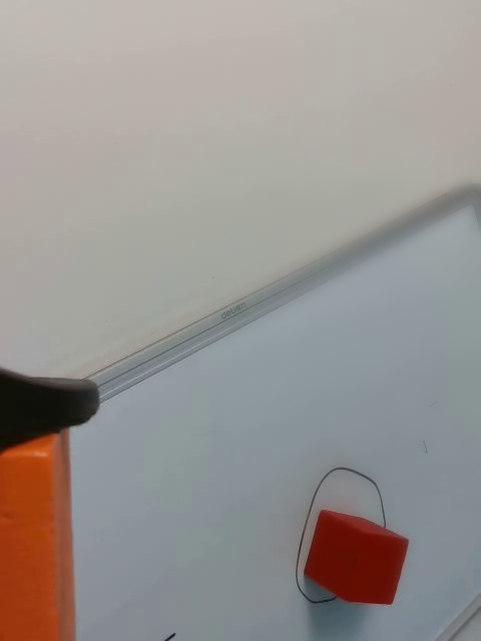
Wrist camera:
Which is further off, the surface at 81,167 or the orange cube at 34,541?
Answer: the surface at 81,167
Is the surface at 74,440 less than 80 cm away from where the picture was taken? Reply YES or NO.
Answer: YES
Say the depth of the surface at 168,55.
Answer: roughly 40.0 cm
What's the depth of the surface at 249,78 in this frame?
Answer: roughly 43.5 cm
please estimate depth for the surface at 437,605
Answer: roughly 57.5 cm
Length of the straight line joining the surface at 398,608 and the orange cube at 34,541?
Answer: roughly 53.7 cm
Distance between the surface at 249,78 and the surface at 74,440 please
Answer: roughly 27.3 cm
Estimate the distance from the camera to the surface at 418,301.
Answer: roughly 53.4 cm
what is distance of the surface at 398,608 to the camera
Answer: roughly 54.5 cm
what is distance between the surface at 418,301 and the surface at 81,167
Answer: roughly 30.9 cm
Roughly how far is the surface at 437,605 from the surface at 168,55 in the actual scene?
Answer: roughly 52.3 cm
